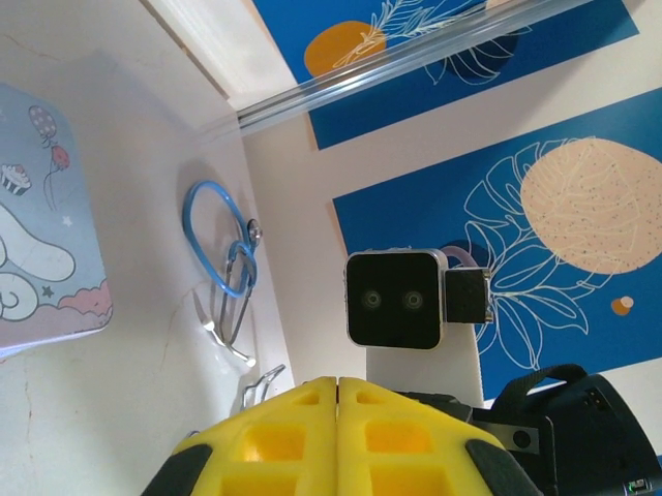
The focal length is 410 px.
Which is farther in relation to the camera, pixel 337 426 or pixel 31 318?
pixel 31 318

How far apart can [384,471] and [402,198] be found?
725mm

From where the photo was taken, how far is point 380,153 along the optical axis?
2.613 feet

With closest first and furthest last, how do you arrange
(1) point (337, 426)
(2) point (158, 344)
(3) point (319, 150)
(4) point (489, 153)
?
(1) point (337, 426)
(2) point (158, 344)
(4) point (489, 153)
(3) point (319, 150)

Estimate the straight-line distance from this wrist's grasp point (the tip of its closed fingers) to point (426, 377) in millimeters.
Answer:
98

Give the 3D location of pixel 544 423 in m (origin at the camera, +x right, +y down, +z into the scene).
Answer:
(0.084, 0.070, 0.160)

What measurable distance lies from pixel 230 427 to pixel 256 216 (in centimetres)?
67.3

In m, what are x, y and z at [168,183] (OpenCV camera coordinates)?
(-0.190, -0.072, 0.469)

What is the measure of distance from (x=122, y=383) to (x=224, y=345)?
163 millimetres

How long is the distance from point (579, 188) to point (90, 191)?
0.725 meters

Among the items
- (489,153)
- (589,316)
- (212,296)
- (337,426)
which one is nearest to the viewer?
(337,426)

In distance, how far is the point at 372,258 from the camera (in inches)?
7.08

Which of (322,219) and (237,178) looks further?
(322,219)

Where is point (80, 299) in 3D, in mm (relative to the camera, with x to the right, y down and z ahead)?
(-126, 27, 202)

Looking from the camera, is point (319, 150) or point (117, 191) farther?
point (319, 150)

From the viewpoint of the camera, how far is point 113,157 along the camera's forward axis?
385 mm

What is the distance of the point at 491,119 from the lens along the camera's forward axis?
2.492ft

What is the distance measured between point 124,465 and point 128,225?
0.201m

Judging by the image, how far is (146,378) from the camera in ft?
1.094

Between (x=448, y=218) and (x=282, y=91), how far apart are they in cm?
42.8

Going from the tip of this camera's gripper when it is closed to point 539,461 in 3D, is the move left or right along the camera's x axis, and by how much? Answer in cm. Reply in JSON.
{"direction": "right", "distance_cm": 7.6}

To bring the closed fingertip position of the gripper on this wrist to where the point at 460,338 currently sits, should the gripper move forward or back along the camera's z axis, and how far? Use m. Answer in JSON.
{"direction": "forward", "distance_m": 0.082}

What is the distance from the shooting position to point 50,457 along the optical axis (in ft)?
0.781

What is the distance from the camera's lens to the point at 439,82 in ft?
2.638

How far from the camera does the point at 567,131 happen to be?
721mm

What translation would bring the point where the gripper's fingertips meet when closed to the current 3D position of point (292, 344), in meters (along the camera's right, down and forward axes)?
(-0.073, 0.144, 0.640)

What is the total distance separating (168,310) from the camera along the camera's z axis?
39.2 centimetres
